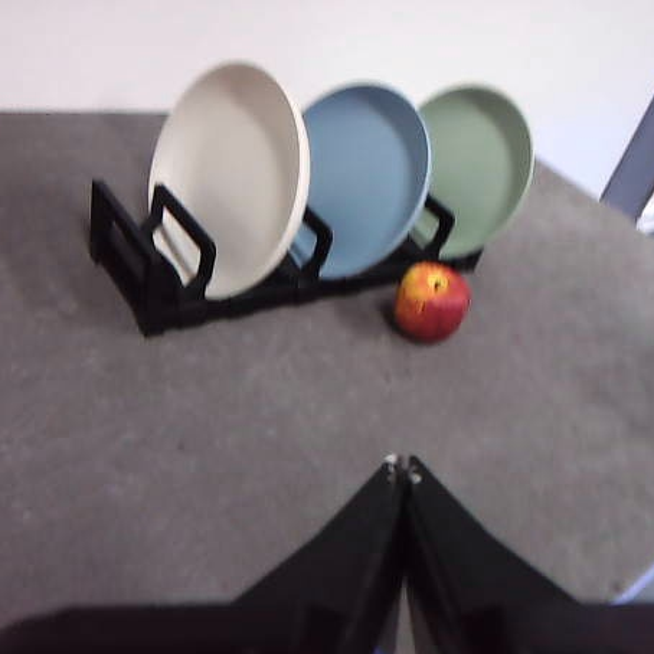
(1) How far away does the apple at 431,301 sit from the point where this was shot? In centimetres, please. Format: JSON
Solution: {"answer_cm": 60}
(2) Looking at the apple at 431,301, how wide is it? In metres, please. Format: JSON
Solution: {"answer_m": 0.07}
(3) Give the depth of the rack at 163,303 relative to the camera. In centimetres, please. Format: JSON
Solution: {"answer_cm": 54}
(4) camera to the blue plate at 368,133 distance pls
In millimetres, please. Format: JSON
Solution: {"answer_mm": 655}
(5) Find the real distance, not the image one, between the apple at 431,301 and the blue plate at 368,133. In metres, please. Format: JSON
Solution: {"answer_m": 0.19}
